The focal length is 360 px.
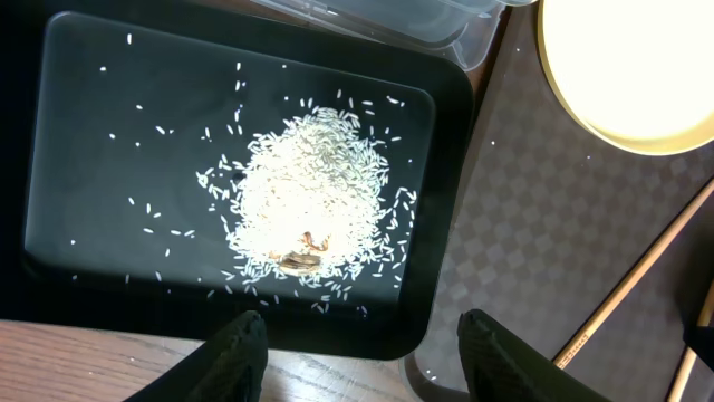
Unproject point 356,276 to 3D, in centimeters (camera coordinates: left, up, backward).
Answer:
(0.3, -5.3, -25.7)

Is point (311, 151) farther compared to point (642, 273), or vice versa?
point (642, 273)

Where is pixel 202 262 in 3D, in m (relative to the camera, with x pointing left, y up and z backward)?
(0.105, -0.041, -0.241)

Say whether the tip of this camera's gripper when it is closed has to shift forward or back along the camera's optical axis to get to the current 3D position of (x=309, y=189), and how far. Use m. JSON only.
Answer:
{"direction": "forward", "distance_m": 0.147}

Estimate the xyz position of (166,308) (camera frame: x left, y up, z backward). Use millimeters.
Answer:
(125, -69, -232)

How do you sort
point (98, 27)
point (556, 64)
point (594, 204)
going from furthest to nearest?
point (594, 204), point (556, 64), point (98, 27)

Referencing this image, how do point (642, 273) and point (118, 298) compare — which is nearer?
point (118, 298)

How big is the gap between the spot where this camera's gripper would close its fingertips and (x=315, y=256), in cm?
15.7

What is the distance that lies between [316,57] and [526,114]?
15.1cm

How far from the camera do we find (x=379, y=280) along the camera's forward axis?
10.23 inches

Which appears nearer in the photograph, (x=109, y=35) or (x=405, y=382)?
(x=109, y=35)

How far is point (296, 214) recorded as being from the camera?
0.243 m

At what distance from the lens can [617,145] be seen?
0.848 ft

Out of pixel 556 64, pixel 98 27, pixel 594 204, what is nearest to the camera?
pixel 98 27

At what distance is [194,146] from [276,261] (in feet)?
0.300

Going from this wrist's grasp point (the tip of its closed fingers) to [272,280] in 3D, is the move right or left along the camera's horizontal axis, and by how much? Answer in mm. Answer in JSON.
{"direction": "left", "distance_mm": 59}

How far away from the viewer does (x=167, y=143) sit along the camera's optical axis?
229 mm

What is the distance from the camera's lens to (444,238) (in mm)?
238

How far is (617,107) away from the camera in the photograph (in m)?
0.262

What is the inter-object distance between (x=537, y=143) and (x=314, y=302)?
195 millimetres

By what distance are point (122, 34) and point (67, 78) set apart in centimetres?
4.3

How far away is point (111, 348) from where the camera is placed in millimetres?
241

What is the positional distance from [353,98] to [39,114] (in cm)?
19.2

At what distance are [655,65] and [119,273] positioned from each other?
402mm

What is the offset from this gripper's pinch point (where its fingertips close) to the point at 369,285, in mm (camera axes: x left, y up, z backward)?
(-8, -26, -164)

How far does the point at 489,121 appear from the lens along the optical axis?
25.3 cm

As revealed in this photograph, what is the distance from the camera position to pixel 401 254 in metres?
0.260
